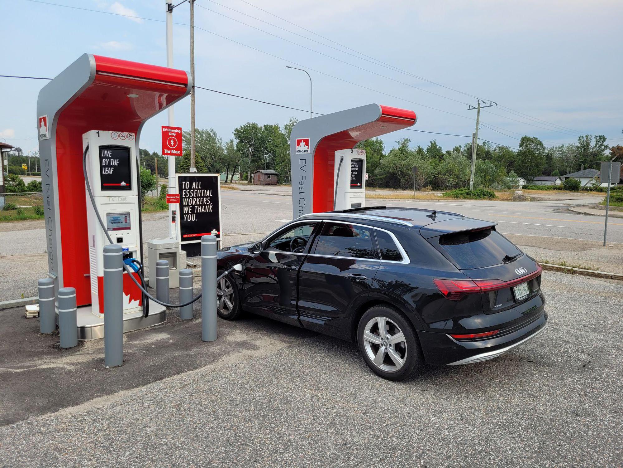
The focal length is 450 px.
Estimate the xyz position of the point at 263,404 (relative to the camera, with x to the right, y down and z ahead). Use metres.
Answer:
(-0.40, 1.41, 3.73)

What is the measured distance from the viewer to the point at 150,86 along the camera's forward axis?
5.07m

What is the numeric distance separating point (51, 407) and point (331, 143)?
715 centimetres

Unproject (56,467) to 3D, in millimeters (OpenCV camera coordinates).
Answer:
(-1646, 1504, 2910)

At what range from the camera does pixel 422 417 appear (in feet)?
11.6

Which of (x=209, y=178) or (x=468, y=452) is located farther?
(x=209, y=178)

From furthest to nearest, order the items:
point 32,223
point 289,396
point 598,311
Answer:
point 32,223 → point 598,311 → point 289,396

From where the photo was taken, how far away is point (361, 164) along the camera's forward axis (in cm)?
973

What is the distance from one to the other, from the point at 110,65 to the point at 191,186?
5.30 meters

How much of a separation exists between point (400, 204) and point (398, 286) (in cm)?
2746

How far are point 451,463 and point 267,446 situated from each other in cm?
124

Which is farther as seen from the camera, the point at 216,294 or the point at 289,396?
the point at 216,294

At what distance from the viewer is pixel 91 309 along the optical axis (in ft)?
19.9

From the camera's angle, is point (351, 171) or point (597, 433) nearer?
point (597, 433)

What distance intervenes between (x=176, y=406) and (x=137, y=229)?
288cm

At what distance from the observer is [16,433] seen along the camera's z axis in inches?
130

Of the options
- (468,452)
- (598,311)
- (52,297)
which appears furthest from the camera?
(598,311)

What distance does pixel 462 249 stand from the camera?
4.12 m

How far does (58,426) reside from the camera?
340 cm

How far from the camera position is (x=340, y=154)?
9438mm

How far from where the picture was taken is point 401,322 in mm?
4004

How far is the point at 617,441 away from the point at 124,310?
5.29m

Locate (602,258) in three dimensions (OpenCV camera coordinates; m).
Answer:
(6.89, 0.57, 10.66)
